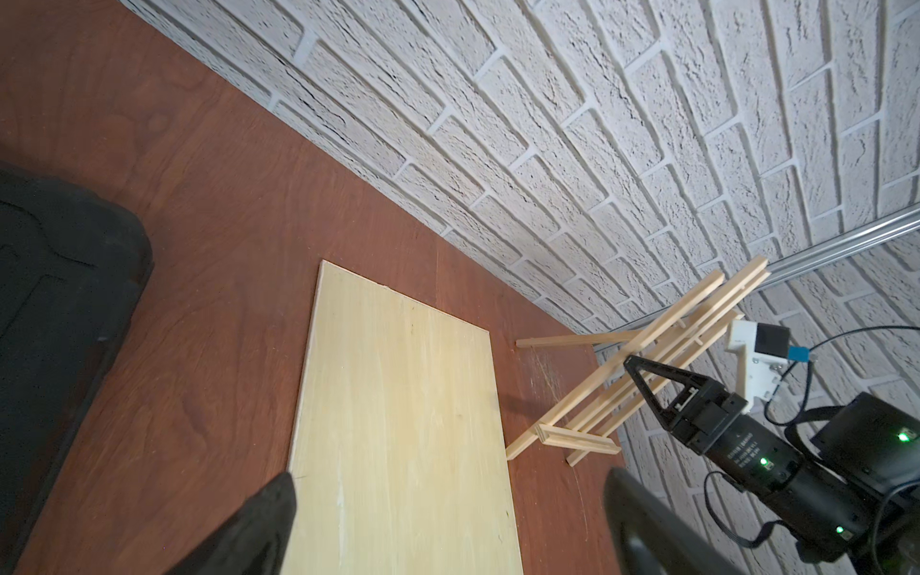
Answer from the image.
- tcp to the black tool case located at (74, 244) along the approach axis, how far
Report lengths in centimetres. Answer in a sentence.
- Along the gripper's pointing direction, the black tool case located at (74, 244) lies ahead of the fingertips by 11.2 cm.
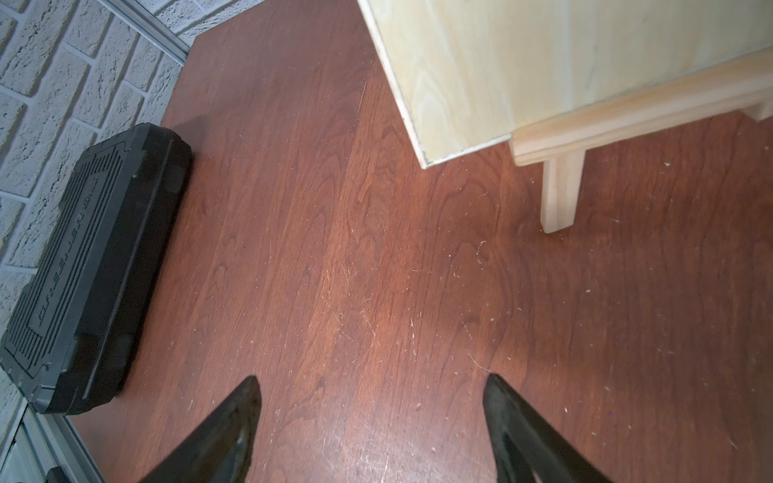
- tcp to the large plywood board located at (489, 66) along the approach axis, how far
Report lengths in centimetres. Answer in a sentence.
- Along the gripper's pointing direction, the large plywood board located at (489, 66) lies ahead of the fingertips by 5.2 cm.
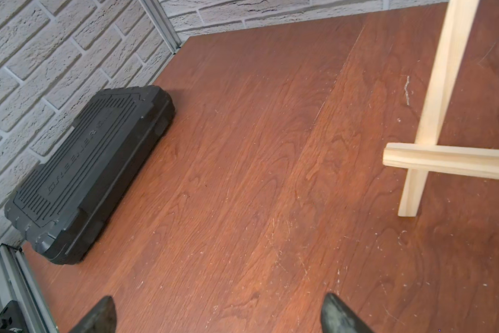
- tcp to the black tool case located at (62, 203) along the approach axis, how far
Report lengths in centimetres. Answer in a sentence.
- Along the gripper's pointing direction, the black tool case located at (62, 203) lies ahead of the fingertips by 30.3 cm.
